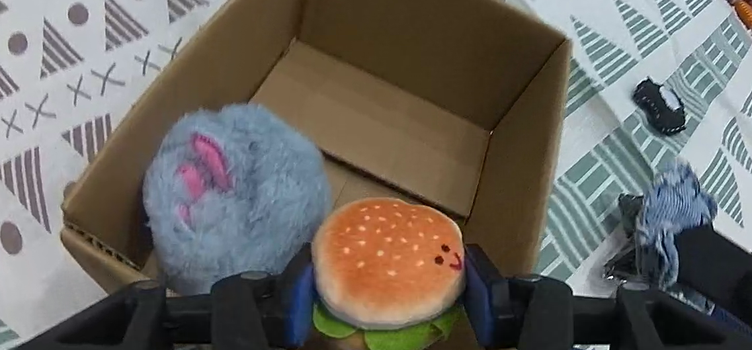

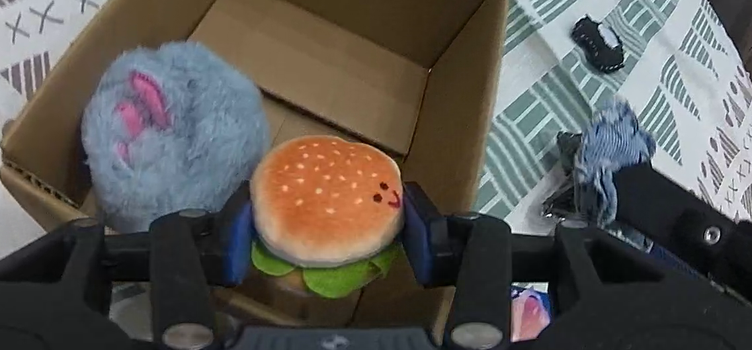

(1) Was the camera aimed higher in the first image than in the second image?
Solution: yes
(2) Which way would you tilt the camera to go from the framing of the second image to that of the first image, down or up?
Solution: up
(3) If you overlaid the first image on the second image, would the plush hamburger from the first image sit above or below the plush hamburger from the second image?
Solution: below
